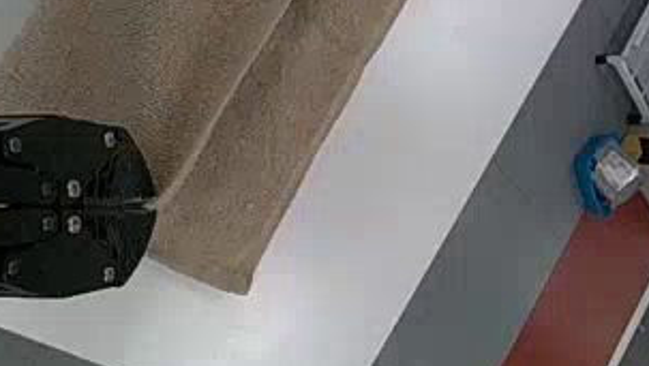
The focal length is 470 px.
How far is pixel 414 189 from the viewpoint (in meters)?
0.415

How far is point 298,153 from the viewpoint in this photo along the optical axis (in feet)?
1.111

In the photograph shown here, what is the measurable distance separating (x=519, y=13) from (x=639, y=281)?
2540 mm

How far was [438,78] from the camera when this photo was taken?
0.410 meters

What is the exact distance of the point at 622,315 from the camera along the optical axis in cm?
238.6

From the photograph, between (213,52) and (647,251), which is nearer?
(213,52)

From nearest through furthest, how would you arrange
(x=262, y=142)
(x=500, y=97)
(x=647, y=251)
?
(x=262, y=142) → (x=500, y=97) → (x=647, y=251)

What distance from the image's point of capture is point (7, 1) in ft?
0.809

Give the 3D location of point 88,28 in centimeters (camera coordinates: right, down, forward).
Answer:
(-13.1, -8.5, 25.6)

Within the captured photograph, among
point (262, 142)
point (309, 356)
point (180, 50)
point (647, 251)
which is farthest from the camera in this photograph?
point (647, 251)

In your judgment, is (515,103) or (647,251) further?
(647,251)

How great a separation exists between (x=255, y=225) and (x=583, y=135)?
1974mm

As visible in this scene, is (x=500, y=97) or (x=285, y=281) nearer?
(x=285, y=281)

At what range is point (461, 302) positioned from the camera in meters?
1.697

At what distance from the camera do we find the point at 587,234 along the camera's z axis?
208.2 cm

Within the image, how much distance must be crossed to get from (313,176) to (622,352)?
109.69 inches

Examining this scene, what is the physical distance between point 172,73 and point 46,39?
0.224ft

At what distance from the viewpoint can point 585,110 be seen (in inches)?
75.75

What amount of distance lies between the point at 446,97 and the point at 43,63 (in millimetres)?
311

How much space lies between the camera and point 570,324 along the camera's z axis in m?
2.137

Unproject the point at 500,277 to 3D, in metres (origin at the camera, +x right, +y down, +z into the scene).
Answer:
(0.674, 0.364, 1.791)

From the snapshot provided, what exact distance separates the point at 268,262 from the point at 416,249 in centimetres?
14.8

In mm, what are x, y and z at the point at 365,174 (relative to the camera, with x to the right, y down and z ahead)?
(33, -7, 384)
